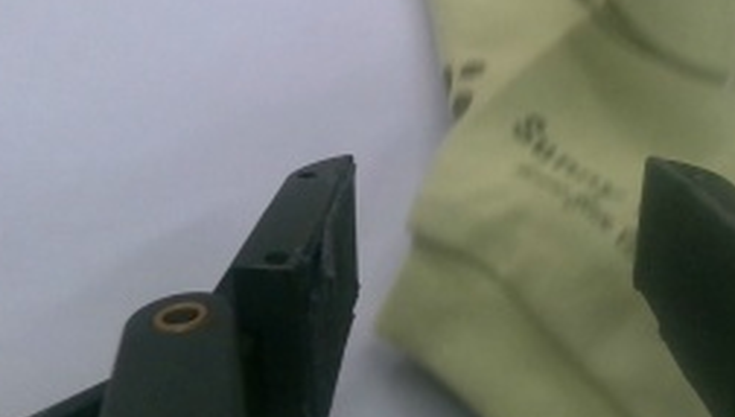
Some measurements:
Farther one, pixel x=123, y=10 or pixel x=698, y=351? pixel x=123, y=10
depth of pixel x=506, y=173 approximately 11.7 centimeters
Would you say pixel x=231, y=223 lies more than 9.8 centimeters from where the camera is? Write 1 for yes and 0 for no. 1
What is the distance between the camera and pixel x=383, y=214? approximately 14.8 centimeters
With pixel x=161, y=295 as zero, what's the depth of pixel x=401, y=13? approximately 4.6 centimeters
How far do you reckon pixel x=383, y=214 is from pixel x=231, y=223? approximately 3.4 centimeters
